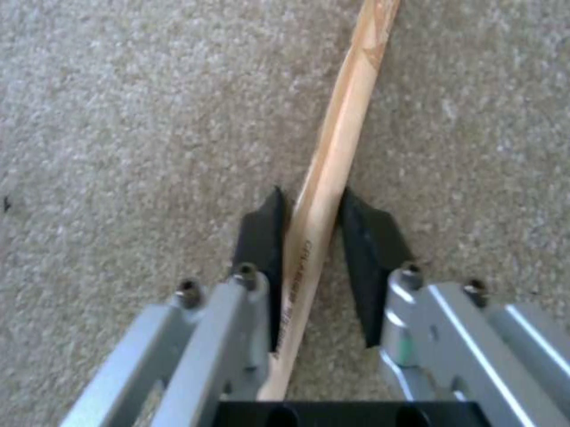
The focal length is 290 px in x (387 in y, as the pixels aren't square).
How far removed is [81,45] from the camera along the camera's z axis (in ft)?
0.443

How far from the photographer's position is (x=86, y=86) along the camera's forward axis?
0.438ft

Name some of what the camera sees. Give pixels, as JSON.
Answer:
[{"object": "stick", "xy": [323, 178]}]

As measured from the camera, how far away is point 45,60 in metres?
0.136
